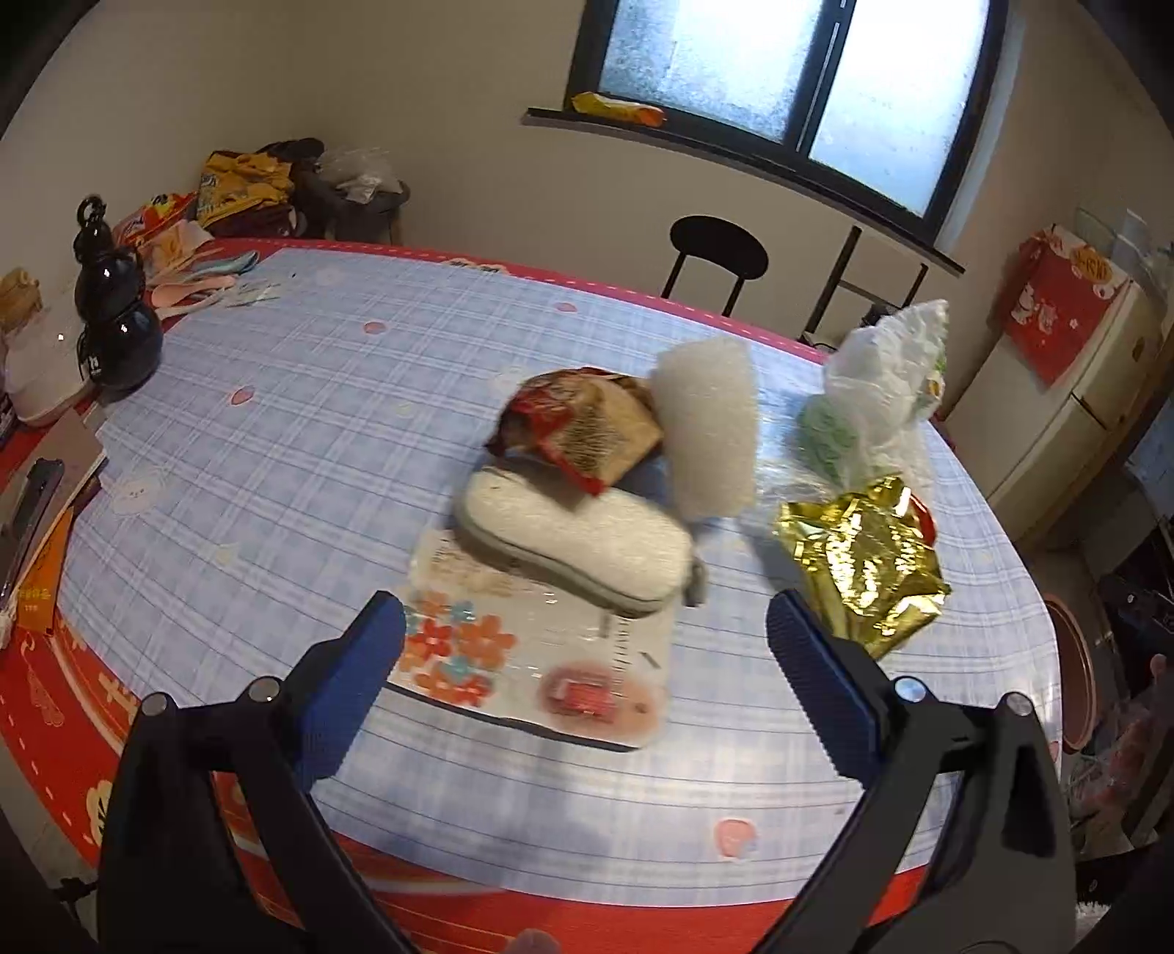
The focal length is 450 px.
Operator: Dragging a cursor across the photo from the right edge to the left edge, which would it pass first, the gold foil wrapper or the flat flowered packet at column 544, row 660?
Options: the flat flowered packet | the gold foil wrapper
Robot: the gold foil wrapper
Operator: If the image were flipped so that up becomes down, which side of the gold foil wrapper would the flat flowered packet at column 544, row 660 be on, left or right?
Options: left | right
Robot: left
